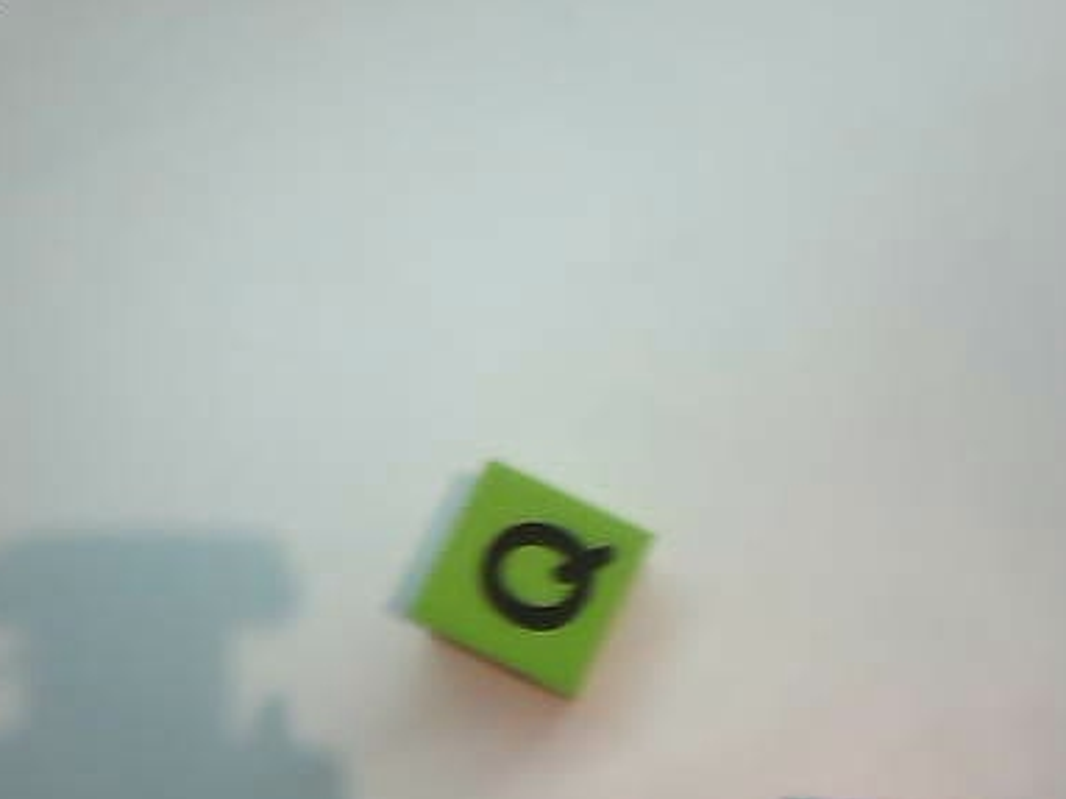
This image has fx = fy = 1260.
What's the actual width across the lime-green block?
About 49 millimetres.
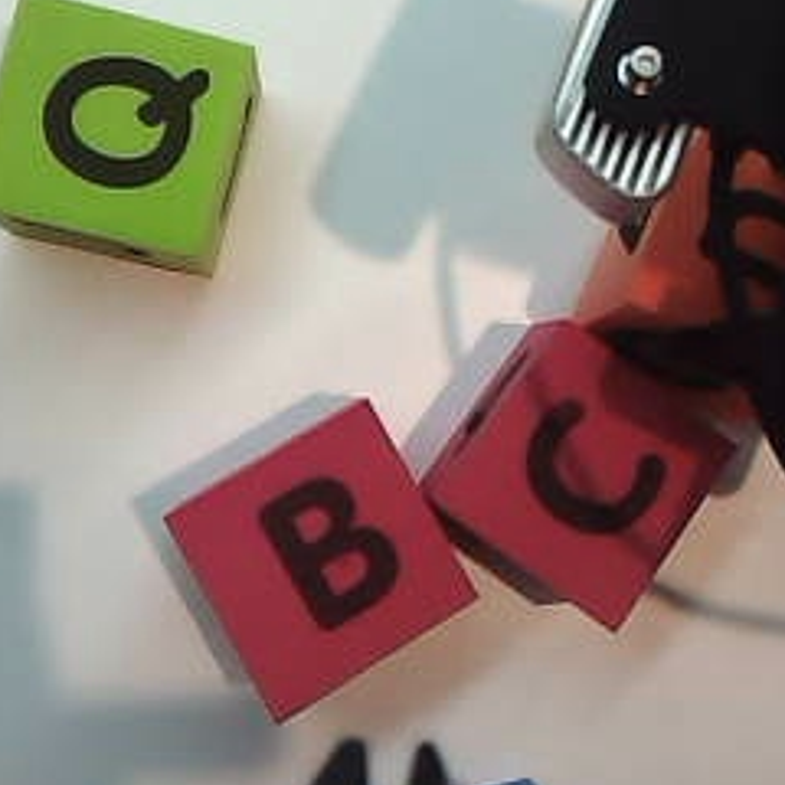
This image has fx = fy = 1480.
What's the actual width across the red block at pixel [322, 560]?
About 48 millimetres.
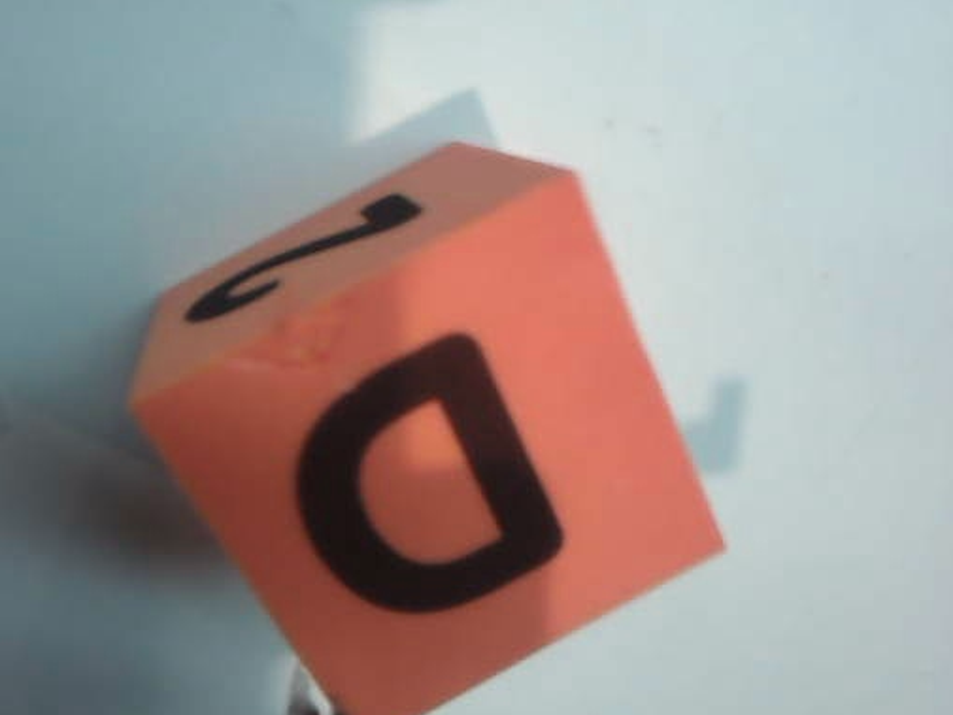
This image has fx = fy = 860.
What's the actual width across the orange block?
About 49 millimetres.
